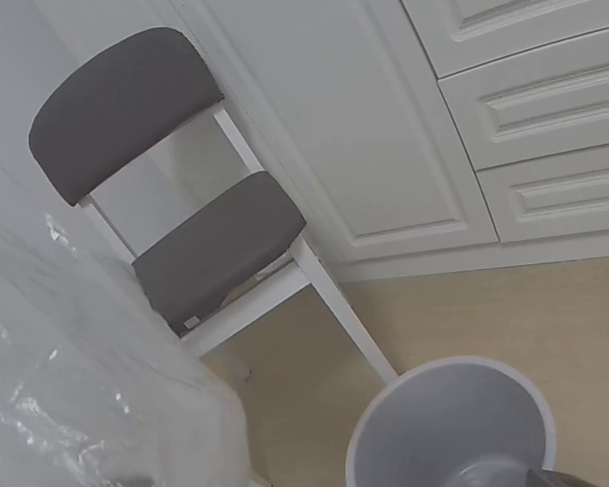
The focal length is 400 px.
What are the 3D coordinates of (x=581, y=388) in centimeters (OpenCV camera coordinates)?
(44.1, 22.5, 53.2)

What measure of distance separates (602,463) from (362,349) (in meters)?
0.399

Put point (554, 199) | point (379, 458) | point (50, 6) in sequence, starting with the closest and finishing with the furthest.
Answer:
point (379, 458) → point (554, 199) → point (50, 6)

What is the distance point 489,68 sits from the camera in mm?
571

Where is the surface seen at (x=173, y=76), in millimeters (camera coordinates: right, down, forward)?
(-248, -318, 729)

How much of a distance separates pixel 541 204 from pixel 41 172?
1.230 metres

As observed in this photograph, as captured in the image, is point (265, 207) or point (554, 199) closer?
point (265, 207)

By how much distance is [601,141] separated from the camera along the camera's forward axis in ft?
1.802

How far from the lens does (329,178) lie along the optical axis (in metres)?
0.880

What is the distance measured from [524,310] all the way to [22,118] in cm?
131.7

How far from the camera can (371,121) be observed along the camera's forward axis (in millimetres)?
739

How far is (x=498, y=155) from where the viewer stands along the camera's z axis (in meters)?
0.661

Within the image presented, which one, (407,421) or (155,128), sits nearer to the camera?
(407,421)

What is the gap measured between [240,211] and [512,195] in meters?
0.495

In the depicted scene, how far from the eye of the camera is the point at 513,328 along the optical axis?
702 mm

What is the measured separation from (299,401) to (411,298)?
14.04 inches

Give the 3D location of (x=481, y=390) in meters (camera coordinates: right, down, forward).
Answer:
(0.214, 0.175, 0.440)

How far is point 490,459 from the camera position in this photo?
1.682ft

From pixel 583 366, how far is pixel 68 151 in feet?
3.340

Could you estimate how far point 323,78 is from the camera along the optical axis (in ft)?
2.360

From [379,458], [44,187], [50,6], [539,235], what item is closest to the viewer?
[379,458]

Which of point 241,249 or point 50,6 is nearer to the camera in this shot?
point 241,249

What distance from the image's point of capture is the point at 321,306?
3.619 ft
